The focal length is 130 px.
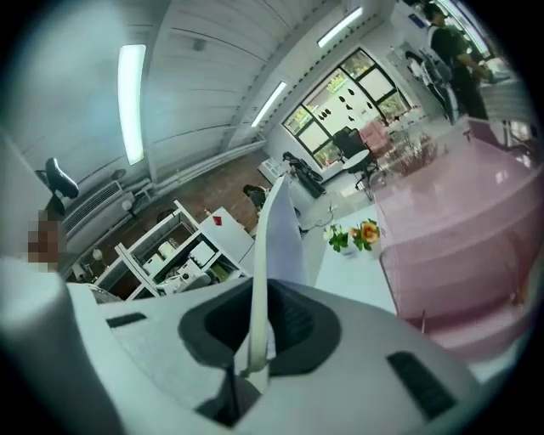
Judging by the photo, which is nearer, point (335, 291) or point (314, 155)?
point (335, 291)

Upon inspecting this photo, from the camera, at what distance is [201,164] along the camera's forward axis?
2.415 meters

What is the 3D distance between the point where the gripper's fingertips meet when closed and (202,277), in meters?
0.183

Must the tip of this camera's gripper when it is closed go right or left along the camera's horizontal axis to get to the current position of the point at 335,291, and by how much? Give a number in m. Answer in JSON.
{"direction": "right", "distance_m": 0.258}

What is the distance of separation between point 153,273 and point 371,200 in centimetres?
328.2

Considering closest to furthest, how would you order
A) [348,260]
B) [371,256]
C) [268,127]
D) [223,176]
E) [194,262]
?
[371,256] < [348,260] < [194,262] < [223,176] < [268,127]

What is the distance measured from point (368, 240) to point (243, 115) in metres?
3.075

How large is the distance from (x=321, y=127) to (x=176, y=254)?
4.896 meters

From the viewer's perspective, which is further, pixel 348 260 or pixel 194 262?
pixel 194 262

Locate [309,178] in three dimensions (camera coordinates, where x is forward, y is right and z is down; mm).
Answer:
(3664, 1331, -1180)

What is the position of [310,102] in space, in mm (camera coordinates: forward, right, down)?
(3073, 1401, -3600)

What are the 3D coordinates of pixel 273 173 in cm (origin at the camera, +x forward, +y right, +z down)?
(386.4, 23.7, -137.7)

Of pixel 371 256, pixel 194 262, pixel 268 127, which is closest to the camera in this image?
pixel 371 256

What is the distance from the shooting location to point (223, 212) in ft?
6.777

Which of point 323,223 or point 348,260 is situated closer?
point 348,260

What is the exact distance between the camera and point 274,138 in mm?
4136

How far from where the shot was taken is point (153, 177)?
1669 millimetres

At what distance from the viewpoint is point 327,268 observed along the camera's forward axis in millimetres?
511

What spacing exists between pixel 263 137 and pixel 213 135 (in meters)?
2.285

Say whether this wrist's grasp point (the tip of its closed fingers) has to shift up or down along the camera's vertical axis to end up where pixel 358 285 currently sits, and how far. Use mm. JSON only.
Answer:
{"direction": "down", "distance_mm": 173}

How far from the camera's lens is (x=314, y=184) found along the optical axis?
3.695m

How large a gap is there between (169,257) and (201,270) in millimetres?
462

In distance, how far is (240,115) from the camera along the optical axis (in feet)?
7.559

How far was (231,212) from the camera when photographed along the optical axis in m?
2.905

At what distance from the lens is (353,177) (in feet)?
9.419

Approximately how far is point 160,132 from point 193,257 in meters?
1.849

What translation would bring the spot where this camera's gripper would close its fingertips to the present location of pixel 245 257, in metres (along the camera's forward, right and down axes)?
(1.924, -0.326, 0.599)
